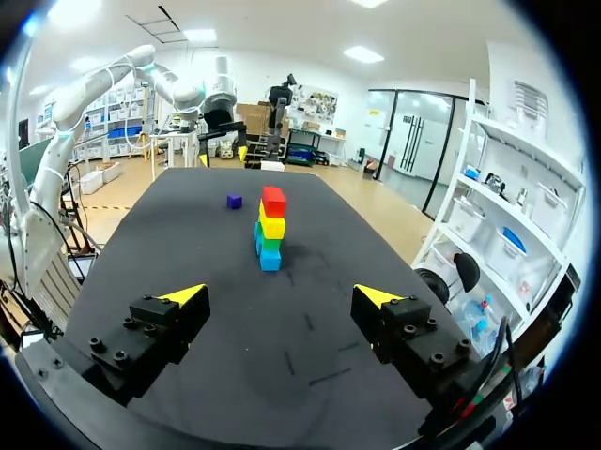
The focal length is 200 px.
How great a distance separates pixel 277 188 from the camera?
0.357 metres

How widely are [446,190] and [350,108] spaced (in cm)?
302.5

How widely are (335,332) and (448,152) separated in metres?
3.692

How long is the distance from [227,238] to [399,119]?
4.564 metres

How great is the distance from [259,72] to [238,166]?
7.157ft

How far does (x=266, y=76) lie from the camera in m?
3.428

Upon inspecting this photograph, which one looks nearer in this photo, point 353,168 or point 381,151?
point 381,151

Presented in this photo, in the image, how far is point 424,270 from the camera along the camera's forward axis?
101.5 centimetres

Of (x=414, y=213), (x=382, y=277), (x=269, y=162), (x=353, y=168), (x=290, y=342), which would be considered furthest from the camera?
(x=353, y=168)

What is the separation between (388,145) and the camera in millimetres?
3902

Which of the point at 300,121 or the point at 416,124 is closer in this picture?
the point at 416,124

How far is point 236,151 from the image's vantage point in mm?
3896

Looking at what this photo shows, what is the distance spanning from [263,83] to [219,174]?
3900 mm

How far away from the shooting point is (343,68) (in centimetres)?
360.3

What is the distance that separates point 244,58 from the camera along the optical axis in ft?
10.158

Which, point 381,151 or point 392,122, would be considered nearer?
point 392,122

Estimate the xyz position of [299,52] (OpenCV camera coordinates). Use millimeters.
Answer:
(238, -3573, 3162)

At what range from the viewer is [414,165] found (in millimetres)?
3266

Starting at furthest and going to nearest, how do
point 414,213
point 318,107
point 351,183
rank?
point 318,107, point 351,183, point 414,213

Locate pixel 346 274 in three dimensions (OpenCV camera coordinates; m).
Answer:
(0.112, 0.106, 0.357)

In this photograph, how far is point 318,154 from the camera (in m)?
4.331

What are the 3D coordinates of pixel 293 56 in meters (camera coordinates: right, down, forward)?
(0.119, -3.579, 3.300)

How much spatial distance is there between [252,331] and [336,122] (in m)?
4.956
